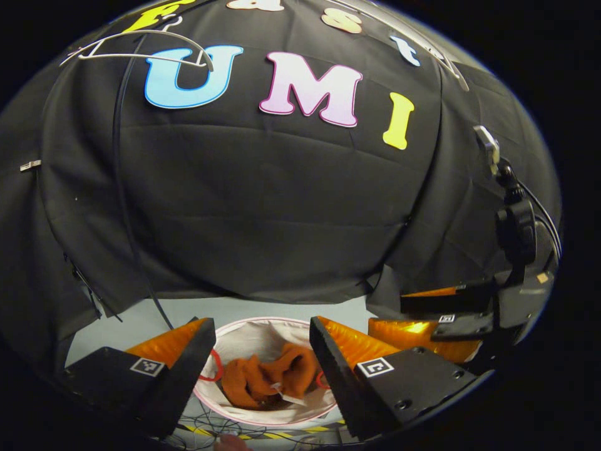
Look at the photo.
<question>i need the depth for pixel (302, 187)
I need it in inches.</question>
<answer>approx. 25.9 inches</answer>
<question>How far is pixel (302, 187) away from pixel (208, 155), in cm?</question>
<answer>approx. 32.5 centimetres</answer>
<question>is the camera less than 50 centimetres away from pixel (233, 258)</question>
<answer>no</answer>
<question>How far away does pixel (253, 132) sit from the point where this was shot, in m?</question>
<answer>approx. 0.520 metres</answer>
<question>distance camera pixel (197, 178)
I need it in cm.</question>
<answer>approx. 54.1 centimetres</answer>
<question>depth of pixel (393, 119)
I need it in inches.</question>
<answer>approx. 25.1 inches</answer>
